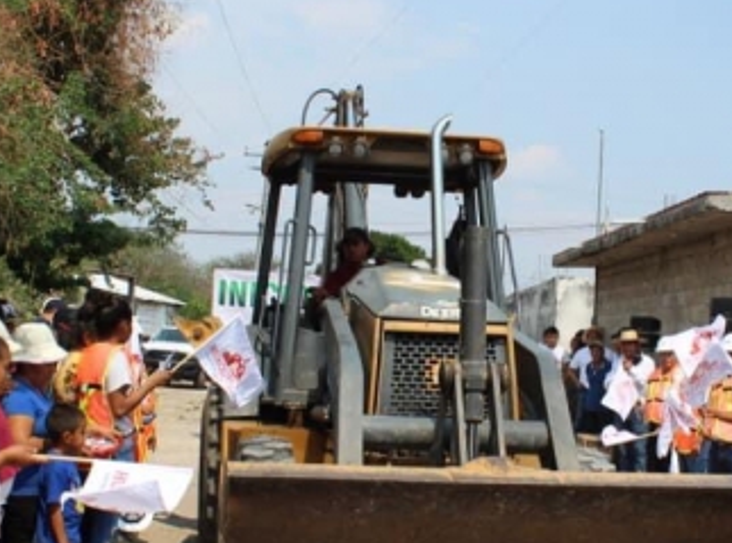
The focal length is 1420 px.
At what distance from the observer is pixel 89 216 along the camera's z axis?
11610 millimetres

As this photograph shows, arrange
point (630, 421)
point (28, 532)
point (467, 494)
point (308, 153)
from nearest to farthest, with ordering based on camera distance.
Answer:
1. point (467, 494)
2. point (28, 532)
3. point (308, 153)
4. point (630, 421)

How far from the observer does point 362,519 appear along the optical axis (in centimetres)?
624

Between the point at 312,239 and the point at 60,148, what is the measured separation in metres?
1.71

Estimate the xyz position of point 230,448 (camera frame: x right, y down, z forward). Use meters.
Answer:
(-0.81, 1.07, 8.61)

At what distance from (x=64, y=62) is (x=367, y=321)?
195 inches

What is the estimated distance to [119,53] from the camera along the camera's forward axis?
12.1 m

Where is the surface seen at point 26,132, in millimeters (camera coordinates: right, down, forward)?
(-1721, -700, 7446)

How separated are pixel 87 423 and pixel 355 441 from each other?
4.79ft

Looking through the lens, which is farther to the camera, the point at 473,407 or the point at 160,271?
the point at 160,271

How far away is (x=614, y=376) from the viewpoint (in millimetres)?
13490

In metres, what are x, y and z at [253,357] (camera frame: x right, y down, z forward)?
(-0.65, 0.50, 8.31)

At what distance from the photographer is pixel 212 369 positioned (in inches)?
319

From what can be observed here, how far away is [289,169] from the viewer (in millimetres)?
9327

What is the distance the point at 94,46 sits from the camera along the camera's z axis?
11919 mm

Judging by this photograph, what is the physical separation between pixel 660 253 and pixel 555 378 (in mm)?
12112

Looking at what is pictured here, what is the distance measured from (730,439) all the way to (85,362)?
5.43 meters

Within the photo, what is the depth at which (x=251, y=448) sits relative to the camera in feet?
24.0

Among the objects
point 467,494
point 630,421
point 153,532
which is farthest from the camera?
point 630,421

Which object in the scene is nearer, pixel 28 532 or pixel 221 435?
pixel 28 532

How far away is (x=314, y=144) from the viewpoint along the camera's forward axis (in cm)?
867

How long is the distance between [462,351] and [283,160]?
252 centimetres
